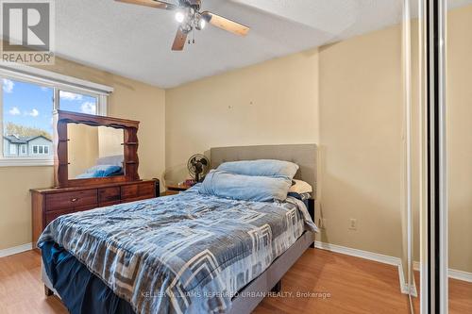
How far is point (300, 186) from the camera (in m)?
2.54
